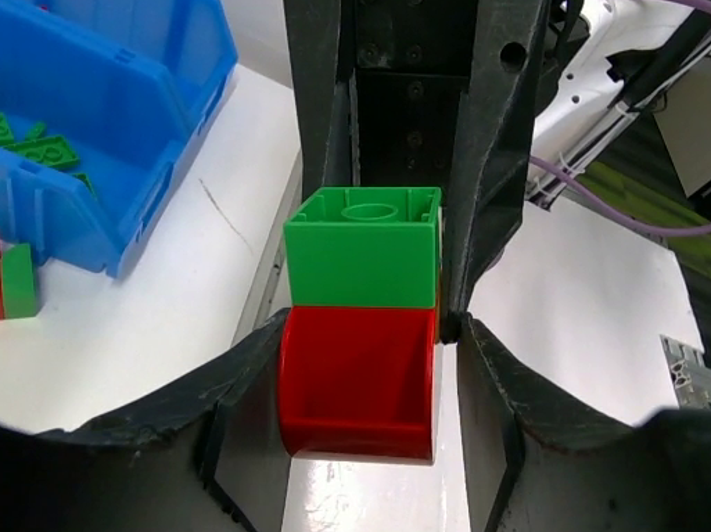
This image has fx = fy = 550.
<question>Suppose the joined green-red-green lego seen at (361,244) and the chunkier green square brick seen at (18,272) traded spots. Would the joined green-red-green lego seen at (361,244) then be nearer the camera than the chunkier green square brick seen at (18,272)?</question>
<answer>no</answer>
<question>Nudge the joined green-red-green lego seen at (361,244) a little rightward in the picture: are the chunkier green square brick seen at (18,272) and the joined green-red-green lego seen at (361,244) then closer together or further apart?</question>
<answer>further apart</answer>
<question>Which wording, closer to or farther from, turns 'the chunkier green square brick seen at (18,272) is ___ the lens than the joined green-red-green lego seen at (361,244)' into an incorrect statement?</question>
<answer>closer to</answer>
